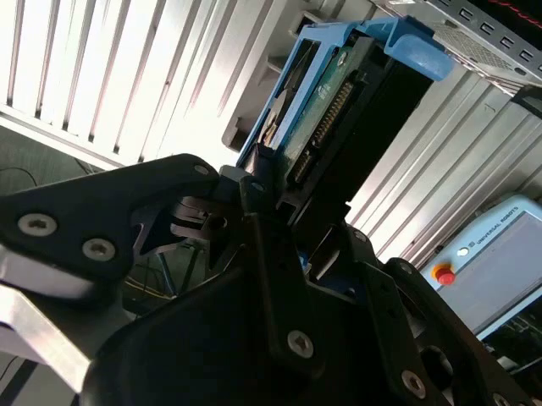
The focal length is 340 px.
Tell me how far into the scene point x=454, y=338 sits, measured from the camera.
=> The camera sees point x=454, y=338 at a depth of 9.4 cm.
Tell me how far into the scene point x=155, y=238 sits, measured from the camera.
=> The camera sees point x=155, y=238 at a depth of 10.2 cm.
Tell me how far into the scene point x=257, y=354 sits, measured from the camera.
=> The camera sees point x=257, y=354 at a depth of 6.5 cm.
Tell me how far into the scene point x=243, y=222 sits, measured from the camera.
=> The camera sees point x=243, y=222 at a depth of 9.9 cm.
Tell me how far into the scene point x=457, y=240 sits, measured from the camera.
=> The camera sees point x=457, y=240 at a depth of 55.0 cm.
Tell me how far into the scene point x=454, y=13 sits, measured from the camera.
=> The camera sees point x=454, y=13 at a depth of 26.8 cm.
